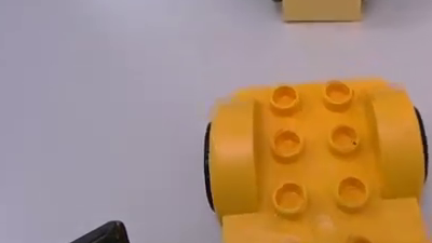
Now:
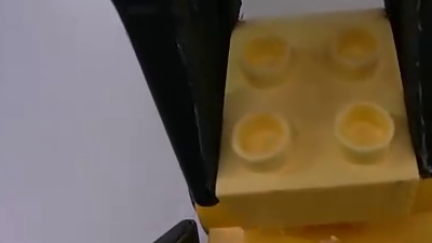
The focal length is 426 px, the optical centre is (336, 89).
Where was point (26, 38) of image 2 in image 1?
[123, 114]
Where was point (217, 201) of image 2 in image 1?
on the gripper
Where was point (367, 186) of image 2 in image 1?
moved
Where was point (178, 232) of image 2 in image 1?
on the gripper
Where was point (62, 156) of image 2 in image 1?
out of view
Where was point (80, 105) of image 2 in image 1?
[172, 200]
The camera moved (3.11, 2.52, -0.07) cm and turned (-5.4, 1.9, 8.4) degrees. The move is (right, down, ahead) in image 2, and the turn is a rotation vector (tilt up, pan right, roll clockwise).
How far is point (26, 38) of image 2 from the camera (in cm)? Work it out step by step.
Same point in image 1: (123, 114)
Lens distortion: too large to triangulate
Depth by eye ~ 15.3 cm
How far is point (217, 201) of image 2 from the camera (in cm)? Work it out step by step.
Same point in image 1: it moves with the camera, so can't triangulate
Depth by eye ~ 8.5 cm
